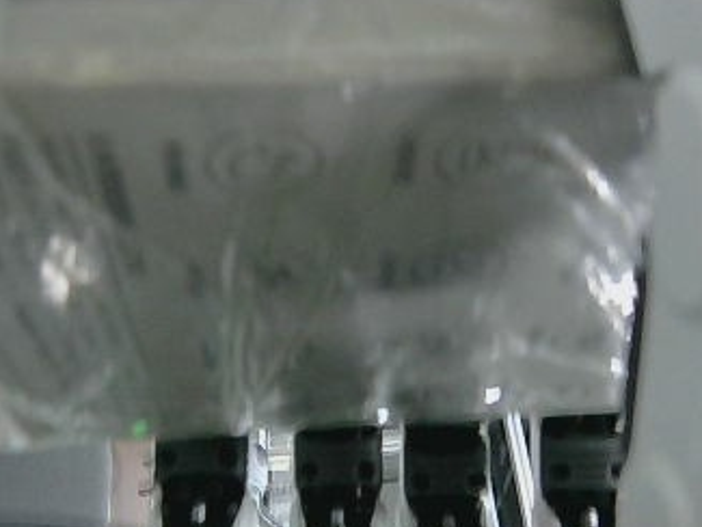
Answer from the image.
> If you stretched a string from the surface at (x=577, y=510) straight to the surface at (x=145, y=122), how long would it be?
Approximately 122 mm.
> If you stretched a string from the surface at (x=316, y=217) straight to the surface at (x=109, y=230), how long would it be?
Approximately 18 mm.
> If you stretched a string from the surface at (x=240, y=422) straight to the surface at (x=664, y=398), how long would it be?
Approximately 79 mm.
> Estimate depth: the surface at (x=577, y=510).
Approximately 171 mm.
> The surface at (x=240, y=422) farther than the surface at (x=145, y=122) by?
Approximately 61 mm.
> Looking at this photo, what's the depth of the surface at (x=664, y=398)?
Approximately 69 mm.
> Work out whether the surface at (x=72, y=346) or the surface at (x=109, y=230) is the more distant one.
The surface at (x=72, y=346).
